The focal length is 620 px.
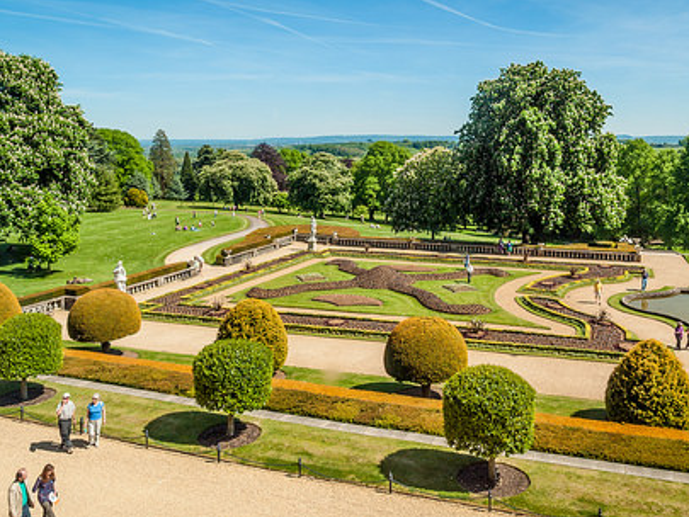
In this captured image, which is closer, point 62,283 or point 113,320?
point 113,320

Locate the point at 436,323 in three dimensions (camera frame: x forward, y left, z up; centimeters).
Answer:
(2117, -321, -227)

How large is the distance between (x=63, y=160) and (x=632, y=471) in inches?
1971

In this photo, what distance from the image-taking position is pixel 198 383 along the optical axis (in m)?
18.0

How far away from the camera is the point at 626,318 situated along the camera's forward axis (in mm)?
33129

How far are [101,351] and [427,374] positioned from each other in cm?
1586

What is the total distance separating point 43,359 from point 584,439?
696 inches

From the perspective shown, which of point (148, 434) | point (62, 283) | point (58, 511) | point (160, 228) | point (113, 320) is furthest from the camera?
point (160, 228)

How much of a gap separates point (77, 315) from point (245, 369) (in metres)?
12.7

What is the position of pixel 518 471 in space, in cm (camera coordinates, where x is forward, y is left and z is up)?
(1585, -458, -564)

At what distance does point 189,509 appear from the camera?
14898 millimetres

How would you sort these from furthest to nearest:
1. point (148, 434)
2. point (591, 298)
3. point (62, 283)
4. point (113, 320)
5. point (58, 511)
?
point (62, 283)
point (591, 298)
point (113, 320)
point (148, 434)
point (58, 511)

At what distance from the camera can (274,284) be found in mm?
44053

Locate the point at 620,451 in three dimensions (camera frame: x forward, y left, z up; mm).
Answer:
(15949, -7464, -5245)

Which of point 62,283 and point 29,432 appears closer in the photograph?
point 29,432

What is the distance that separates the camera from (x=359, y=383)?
2423 centimetres

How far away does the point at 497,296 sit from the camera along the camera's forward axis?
3898 centimetres

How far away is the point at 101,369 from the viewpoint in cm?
2474

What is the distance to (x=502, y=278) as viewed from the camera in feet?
146

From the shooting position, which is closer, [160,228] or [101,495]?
[101,495]

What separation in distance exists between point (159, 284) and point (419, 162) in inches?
1268

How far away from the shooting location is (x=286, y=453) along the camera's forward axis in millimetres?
17564

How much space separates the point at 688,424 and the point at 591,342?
1133 centimetres
